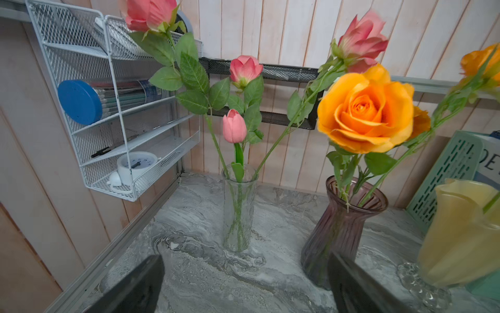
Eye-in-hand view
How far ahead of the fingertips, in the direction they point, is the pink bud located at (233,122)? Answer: Roughly 18.2 cm
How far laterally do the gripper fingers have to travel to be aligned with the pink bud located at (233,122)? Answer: Left by 1.7 cm
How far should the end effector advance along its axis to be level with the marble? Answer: Roughly 16.0 cm
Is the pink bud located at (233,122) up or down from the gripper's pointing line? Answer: Up
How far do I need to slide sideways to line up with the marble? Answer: Left by 6.5 cm
